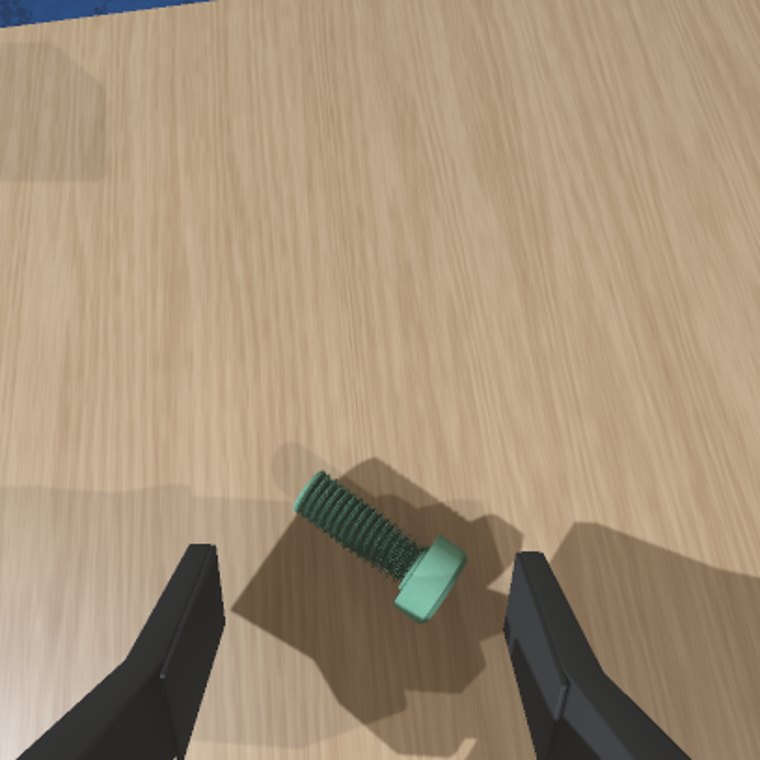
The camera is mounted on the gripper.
fingertip plane to pixel (453, 328): 53 millimeters
vertical aim offset for pixel (217, 457), gripper frame: 15 millimeters up
fingertip offset to the bolt: 4 millimeters right, 8 millimeters up, 4 millimeters forward
pixel (217, 457) left-right offset relative to the gripper: 38 millimeters left
Wrist camera up/down from the tool axis toward pixel (453, 328): up
pixel (265, 449) distance (gripper tips): 44 millimeters
